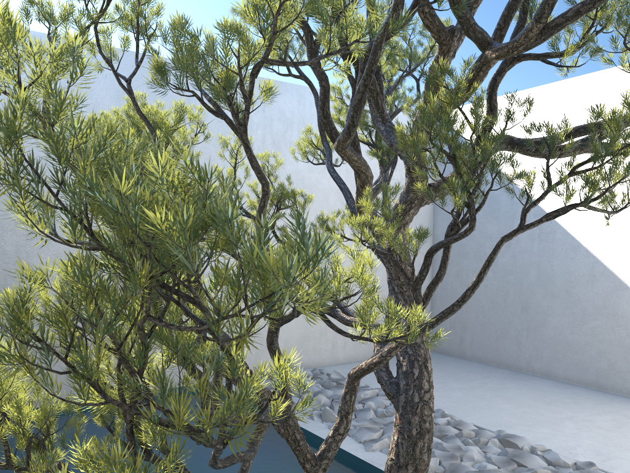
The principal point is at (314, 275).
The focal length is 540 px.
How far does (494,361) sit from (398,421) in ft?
12.7

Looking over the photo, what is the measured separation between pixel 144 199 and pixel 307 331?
16.2 feet

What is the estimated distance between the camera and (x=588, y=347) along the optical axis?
482 cm

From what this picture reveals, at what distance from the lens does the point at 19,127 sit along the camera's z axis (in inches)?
21.3

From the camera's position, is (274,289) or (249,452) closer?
(274,289)

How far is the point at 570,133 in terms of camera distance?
1670mm

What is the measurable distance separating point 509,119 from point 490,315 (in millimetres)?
4369

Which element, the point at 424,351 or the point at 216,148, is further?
the point at 216,148

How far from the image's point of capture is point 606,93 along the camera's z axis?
182 inches

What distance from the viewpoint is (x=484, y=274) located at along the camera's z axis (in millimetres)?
1560

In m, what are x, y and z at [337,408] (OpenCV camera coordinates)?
(0.17, 0.98, 4.04)

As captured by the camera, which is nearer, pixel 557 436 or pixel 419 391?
pixel 419 391

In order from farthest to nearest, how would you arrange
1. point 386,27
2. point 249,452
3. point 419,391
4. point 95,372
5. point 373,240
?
1. point 419,391
2. point 373,240
3. point 386,27
4. point 249,452
5. point 95,372

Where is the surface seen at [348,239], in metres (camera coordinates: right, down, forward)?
(0.15, -0.16, 2.46)

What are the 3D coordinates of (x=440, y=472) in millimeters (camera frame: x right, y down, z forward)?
(696, 1086, 3008)

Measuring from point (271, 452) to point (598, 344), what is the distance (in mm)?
3100

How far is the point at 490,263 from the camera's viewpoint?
5.05ft

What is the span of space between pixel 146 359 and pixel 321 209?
4.82 meters

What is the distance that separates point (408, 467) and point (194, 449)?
1795 mm

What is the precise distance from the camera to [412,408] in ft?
6.83

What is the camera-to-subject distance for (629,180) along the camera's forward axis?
1.43m

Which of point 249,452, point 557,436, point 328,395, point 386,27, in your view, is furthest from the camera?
point 328,395

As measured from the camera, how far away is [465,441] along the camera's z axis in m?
3.43
